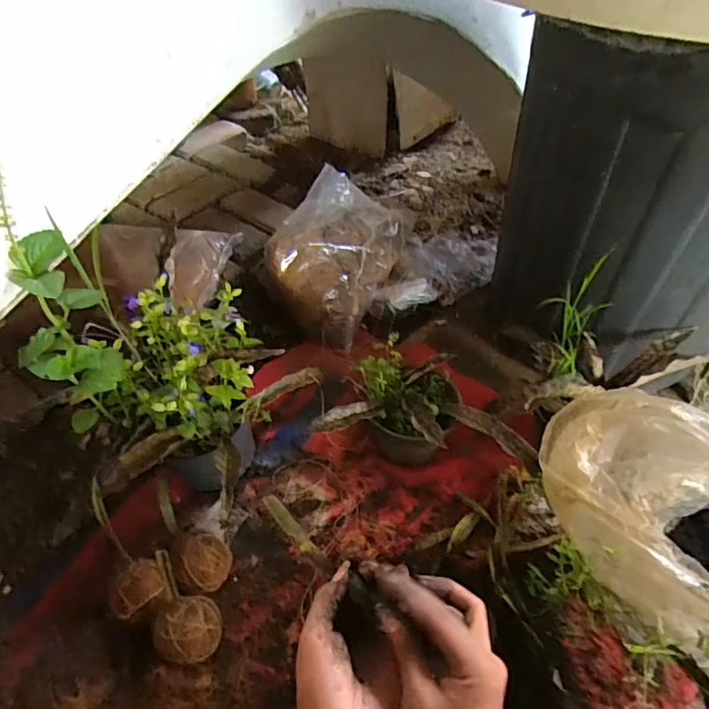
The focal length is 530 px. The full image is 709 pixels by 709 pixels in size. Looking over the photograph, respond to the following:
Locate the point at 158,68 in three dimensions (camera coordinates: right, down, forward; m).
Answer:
(-0.224, -0.327, 0.610)

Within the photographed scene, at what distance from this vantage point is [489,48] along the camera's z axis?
103.1 centimetres

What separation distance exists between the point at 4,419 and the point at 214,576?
450mm

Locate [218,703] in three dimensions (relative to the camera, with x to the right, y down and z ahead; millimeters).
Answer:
(-144, 370, 565)

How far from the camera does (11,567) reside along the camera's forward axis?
0.696 metres

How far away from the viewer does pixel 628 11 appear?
0.455 metres

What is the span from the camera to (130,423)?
2.195ft

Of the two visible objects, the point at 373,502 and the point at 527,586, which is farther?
the point at 373,502

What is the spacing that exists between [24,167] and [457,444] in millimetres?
615

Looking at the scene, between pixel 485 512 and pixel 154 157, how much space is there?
620 millimetres

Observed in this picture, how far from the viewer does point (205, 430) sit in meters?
0.670

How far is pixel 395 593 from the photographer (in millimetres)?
354

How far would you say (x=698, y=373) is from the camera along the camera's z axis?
0.910m

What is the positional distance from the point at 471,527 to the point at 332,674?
0.434 m

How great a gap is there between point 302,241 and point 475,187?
64.1cm

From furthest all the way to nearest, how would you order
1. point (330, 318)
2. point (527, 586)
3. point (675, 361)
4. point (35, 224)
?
1. point (330, 318)
2. point (675, 361)
3. point (527, 586)
4. point (35, 224)

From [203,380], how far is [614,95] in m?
0.584

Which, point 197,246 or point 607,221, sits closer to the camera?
point 607,221

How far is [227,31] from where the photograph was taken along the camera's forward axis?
66.8 centimetres

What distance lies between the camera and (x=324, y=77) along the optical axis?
4.713ft

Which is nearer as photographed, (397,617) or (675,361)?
(397,617)

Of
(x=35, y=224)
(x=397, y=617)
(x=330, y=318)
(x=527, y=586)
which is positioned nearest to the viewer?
(x=397, y=617)

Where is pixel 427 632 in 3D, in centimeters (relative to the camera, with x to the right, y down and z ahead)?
(4.6, 17.7, 34.0)
